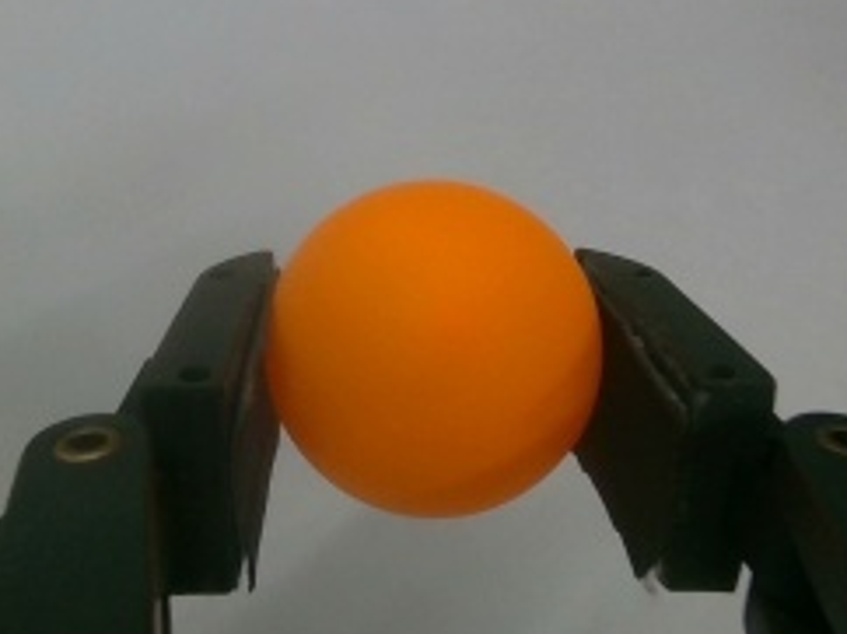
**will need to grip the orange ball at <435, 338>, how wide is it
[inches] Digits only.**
1.4

